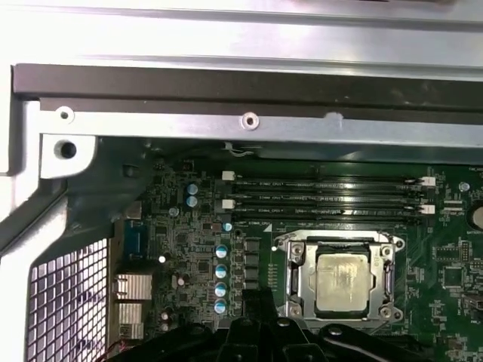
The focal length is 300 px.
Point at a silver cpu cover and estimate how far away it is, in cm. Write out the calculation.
Location: (339, 271)
Opposite edges: (286, 279), (394, 279)
Span in pixels = 394 − 286 = 108 px
Physical span ≈ 8.3 cm
Distance from the camera = focal length × physical span / span in pixels = 300 × 8.3 / 108 = 23.1 cm
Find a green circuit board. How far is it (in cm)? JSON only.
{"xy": [440, 262], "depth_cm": 23.4}
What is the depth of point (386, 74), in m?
0.26
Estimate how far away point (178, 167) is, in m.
0.23
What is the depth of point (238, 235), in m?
0.23
